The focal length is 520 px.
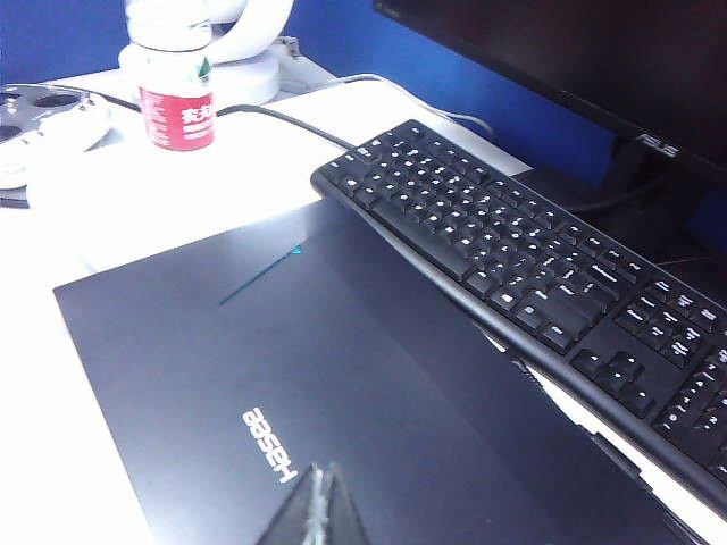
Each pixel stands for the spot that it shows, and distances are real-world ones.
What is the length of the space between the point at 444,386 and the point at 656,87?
250 mm

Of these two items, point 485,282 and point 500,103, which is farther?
point 500,103

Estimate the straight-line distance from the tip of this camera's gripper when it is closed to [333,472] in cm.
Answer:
20.4

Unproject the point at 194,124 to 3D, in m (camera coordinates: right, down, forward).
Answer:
(-0.155, -0.130, 0.459)

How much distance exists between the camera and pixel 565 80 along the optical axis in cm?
40.4

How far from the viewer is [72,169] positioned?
46.5cm

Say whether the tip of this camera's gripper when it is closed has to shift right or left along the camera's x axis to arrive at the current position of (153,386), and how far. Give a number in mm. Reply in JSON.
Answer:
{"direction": "left", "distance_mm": 120}

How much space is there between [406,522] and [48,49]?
70.5cm

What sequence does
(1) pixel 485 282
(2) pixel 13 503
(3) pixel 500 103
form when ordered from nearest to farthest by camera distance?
1. (2) pixel 13 503
2. (1) pixel 485 282
3. (3) pixel 500 103

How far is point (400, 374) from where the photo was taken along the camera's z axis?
335 millimetres

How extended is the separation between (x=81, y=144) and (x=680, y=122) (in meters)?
0.538

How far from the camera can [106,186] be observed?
454 millimetres

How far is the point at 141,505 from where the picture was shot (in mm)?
265

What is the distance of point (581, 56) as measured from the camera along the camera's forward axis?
1.270ft

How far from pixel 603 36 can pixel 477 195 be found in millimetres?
164

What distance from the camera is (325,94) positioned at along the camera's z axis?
664mm

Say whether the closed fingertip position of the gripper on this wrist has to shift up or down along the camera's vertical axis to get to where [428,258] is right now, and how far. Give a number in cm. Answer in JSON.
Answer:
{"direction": "up", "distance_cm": 4.8}

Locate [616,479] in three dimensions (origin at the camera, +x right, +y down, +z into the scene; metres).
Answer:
(0.143, 0.121, 0.301)

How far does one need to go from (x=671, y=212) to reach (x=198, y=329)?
14.94 inches

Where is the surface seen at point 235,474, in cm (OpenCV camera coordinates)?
(-7.3, 11.0, 28.1)

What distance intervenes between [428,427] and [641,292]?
0.224 metres

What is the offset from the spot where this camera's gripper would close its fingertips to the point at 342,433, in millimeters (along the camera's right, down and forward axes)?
(-7, 58, 207)

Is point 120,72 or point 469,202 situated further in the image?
point 120,72

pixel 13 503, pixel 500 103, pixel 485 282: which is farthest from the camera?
pixel 500 103

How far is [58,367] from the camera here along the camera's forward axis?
33.9 cm

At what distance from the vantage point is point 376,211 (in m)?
0.464

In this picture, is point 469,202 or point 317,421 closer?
point 317,421
